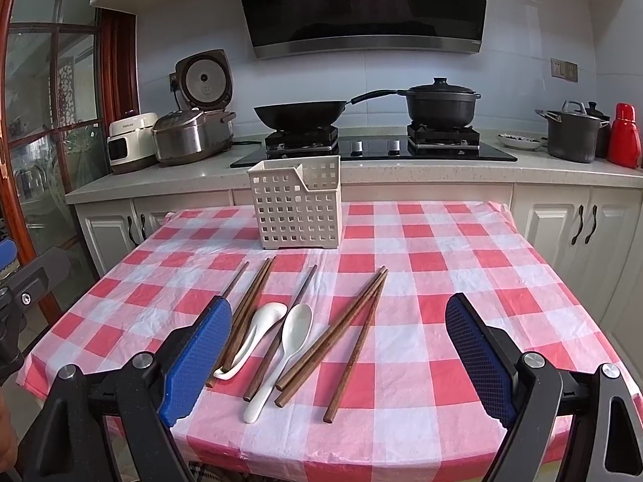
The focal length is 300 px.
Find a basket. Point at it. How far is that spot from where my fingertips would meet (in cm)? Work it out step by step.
Where the fingertips would meet: at (341, 303), depth ≈ 12.9 cm
Basket: at (295, 195), depth ≈ 49.2 cm
Ahead = object depth - fingertip depth = 49.2 - 12.9 = 36.3 cm
Right of the fingertips ≈ -7.4 cm
Down from the fingertips ≈ -8.0 cm
Total distance = √(ahead² + right² + down²) = √(36.3² + (-7.4)² + (-8.0)²) = 37.9 cm
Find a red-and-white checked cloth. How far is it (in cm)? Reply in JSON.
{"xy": [411, 424], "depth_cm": 21.7}
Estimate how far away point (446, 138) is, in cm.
88.0
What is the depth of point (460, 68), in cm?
109.7
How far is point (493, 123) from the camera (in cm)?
117.8
